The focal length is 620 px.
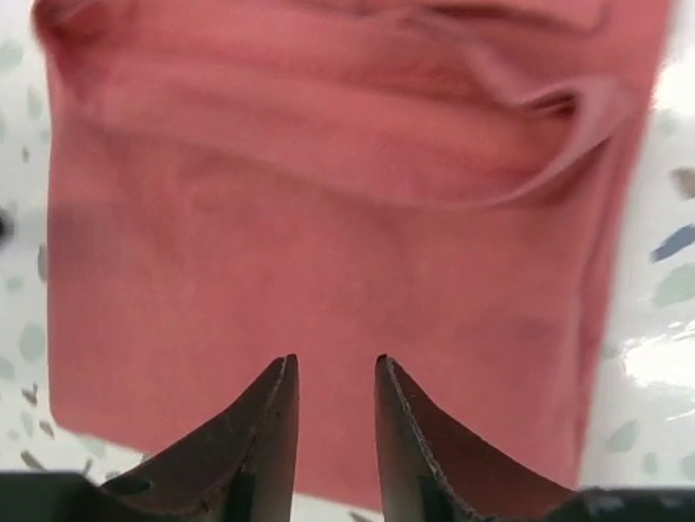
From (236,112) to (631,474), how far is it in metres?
0.194

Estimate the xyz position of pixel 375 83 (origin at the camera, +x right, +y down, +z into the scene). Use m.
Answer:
(0.009, -0.059, 0.210)

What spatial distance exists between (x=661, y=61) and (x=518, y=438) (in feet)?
0.438

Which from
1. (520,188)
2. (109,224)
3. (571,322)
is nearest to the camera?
(520,188)

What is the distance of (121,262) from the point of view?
256 mm

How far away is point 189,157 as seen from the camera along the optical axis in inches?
9.48

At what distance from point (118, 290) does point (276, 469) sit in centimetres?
18.0

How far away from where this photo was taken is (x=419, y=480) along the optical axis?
0.075m

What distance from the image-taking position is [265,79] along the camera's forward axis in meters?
0.220

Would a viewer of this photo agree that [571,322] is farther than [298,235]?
No

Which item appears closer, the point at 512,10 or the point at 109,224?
the point at 512,10

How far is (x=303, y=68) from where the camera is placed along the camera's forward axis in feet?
0.709

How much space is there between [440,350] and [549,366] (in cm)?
3.9

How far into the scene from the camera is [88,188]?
0.842ft

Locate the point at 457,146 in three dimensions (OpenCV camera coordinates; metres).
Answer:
(0.035, -0.037, 0.201)

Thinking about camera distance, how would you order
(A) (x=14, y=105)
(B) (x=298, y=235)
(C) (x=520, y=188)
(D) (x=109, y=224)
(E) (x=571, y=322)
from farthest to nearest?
(A) (x=14, y=105) → (D) (x=109, y=224) → (B) (x=298, y=235) → (E) (x=571, y=322) → (C) (x=520, y=188)

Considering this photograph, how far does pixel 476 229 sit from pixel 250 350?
10.1 cm

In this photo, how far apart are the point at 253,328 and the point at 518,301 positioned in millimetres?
102

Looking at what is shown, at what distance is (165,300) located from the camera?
0.253m

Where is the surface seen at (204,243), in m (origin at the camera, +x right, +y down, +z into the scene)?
(-0.057, -0.007, 0.245)

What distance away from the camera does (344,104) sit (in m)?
0.210

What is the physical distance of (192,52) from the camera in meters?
0.233

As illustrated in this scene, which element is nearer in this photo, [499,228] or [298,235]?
[499,228]
